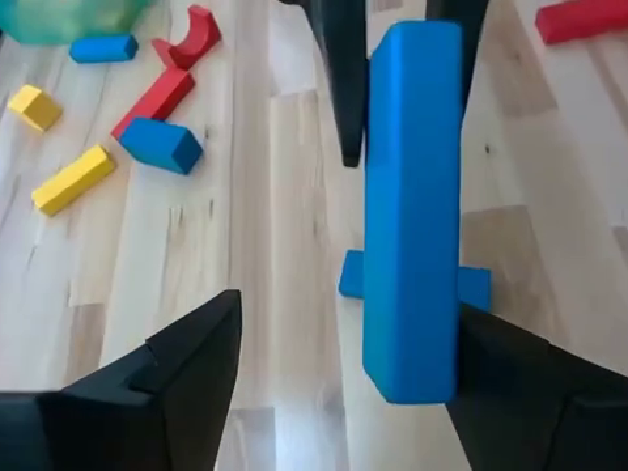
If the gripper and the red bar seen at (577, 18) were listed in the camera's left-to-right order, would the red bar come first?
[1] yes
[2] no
2

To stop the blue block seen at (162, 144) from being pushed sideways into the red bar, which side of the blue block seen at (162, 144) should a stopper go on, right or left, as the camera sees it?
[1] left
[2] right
2

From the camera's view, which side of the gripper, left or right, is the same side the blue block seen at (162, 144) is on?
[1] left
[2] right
1

